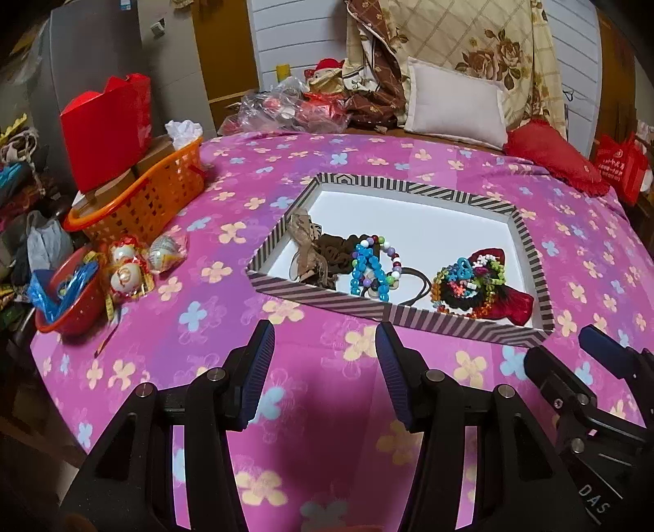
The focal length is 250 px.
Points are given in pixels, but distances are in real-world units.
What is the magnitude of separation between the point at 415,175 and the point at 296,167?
246 millimetres

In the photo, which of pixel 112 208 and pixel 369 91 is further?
pixel 369 91

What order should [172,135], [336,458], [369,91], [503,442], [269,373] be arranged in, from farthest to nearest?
[369,91] → [172,135] → [269,373] → [336,458] → [503,442]

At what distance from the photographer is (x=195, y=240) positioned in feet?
1.170

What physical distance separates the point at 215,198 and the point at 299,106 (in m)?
0.573

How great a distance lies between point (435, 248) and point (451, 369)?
6.30 inches

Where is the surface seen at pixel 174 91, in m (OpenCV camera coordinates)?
(-0.884, -1.051, 1.025)

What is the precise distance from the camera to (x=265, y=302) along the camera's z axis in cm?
27.1

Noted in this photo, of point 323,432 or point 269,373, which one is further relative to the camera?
point 269,373

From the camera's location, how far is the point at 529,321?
0.207 m

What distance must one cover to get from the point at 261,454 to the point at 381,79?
1.047 m

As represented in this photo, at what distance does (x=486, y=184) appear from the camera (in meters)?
0.422

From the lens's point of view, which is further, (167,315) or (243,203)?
(243,203)

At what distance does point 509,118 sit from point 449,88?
29.1 cm

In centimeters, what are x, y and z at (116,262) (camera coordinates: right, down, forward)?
(-30.9, -0.9, 28.2)

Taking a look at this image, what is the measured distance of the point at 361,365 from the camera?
8.33 inches

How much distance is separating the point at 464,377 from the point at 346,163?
1.503 ft

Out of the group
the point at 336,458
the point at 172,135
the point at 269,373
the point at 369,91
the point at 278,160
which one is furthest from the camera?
the point at 369,91

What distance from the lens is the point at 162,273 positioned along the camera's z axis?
319 mm

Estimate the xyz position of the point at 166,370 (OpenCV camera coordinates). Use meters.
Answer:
(-0.169, 0.109, 0.216)

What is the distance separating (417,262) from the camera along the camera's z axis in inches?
11.32

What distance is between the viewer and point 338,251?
0.274 m

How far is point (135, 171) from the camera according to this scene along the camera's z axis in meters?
0.336
